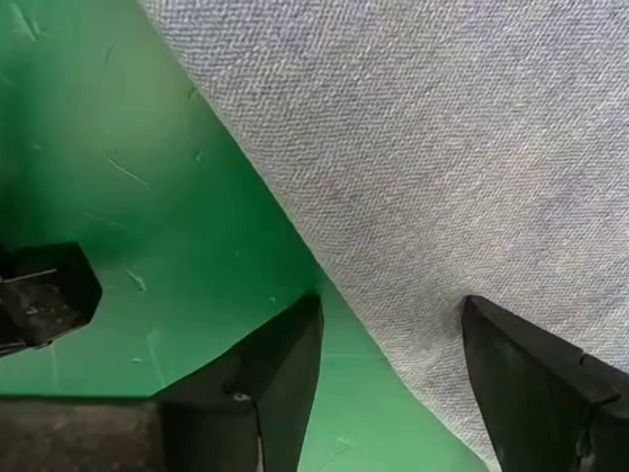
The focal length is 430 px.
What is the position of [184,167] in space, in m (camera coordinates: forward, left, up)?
(0.093, 0.028, 0.015)

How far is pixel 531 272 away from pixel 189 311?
83mm

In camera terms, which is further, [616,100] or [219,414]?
[616,100]

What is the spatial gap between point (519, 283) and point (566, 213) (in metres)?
0.02

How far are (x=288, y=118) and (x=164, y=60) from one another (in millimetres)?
27

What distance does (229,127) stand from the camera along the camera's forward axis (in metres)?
0.09

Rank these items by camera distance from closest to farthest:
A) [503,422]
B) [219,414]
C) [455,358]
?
1. [219,414]
2. [503,422]
3. [455,358]

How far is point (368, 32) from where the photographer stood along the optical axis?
0.08m

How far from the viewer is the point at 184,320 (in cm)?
10.5

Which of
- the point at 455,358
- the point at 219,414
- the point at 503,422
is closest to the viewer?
the point at 219,414

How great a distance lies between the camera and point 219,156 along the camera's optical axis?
93 mm

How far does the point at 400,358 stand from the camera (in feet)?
0.35

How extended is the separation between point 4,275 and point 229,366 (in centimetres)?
4.7

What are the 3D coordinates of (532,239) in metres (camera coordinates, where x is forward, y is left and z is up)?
(0.097, -0.051, -0.001)

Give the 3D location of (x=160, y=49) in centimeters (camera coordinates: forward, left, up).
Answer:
(8.6, 3.0, 3.7)

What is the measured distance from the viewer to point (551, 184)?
93 mm

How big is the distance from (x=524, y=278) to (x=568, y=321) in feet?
0.06

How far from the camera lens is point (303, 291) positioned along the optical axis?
104 mm

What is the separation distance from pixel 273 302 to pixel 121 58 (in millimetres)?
61

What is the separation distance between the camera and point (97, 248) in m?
0.10

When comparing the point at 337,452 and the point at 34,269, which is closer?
the point at 34,269

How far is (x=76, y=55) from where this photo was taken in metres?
0.09

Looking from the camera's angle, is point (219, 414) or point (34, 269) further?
point (34, 269)
